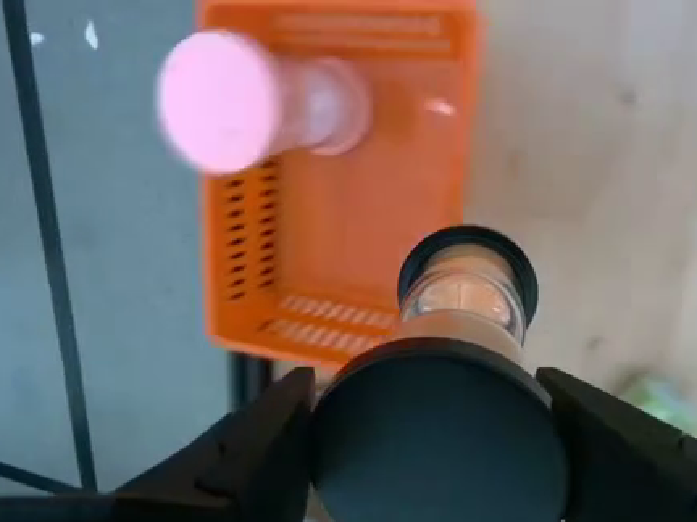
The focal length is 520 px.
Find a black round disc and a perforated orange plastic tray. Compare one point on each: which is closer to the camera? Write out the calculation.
Black round disc: pixel (439, 456), depth ~ 8.2 cm
Perforated orange plastic tray: pixel (317, 219), depth ~ 26.5 cm
Comparison: 8.2 < 26.5
Closer: black round disc
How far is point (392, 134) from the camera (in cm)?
24.1
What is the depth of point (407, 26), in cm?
21.7
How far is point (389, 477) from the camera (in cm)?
8.5
